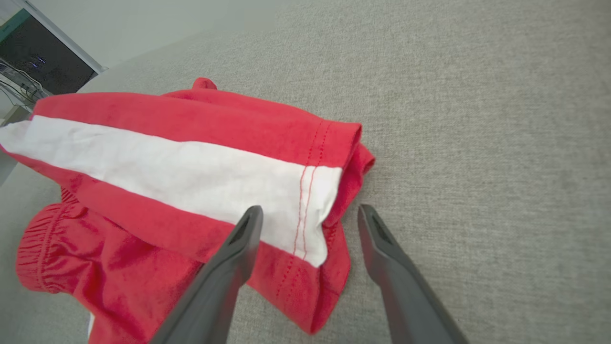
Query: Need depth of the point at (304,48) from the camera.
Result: 7.9 in
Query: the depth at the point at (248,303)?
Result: 4.6 in
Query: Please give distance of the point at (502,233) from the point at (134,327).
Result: 7.1 in
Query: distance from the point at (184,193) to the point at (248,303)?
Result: 2.5 in
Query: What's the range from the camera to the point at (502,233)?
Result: 3.6 in
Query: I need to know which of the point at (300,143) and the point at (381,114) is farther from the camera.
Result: the point at (381,114)
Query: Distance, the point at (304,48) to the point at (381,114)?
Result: 4.3 in
